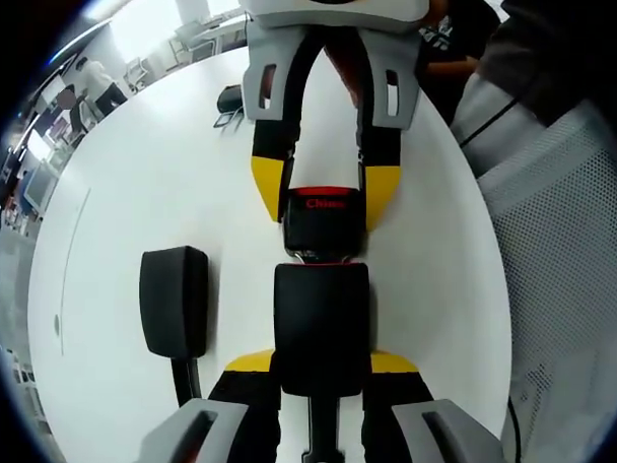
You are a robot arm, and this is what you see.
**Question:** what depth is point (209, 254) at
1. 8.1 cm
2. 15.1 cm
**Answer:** 2. 15.1 cm

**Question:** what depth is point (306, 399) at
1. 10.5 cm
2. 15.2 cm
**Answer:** 1. 10.5 cm

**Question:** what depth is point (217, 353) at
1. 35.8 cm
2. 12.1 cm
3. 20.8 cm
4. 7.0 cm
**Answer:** 2. 12.1 cm

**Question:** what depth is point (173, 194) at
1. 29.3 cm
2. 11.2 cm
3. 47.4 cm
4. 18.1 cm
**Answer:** 4. 18.1 cm

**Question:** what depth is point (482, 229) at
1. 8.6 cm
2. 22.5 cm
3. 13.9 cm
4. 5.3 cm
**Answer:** 3. 13.9 cm

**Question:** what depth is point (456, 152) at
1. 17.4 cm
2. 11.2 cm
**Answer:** 1. 17.4 cm

